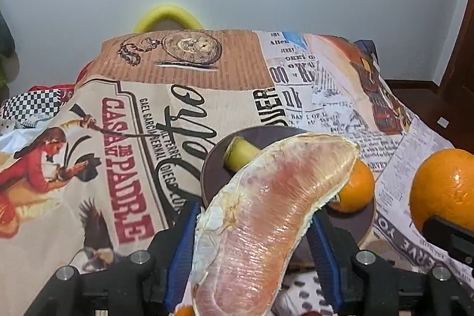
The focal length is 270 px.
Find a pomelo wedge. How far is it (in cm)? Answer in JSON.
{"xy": [271, 231], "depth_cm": 10.0}
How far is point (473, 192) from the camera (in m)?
0.12
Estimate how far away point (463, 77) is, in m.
1.56
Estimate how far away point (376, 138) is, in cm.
38.0
